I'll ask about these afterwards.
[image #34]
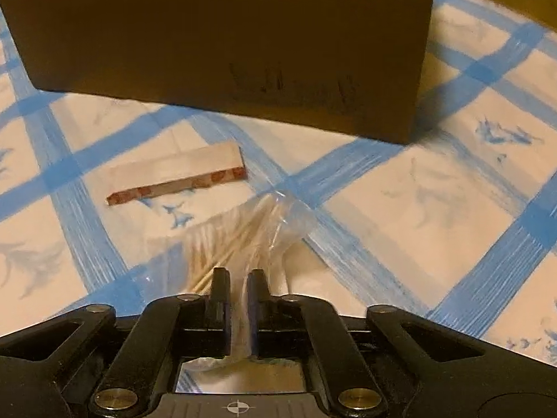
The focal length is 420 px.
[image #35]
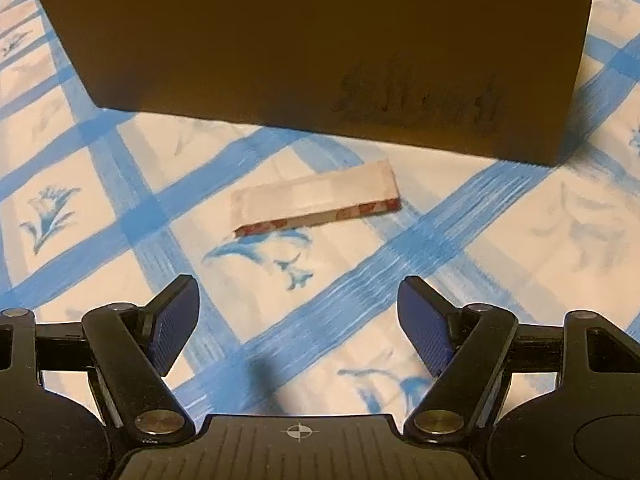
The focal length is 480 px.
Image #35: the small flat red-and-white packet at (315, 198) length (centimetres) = 9
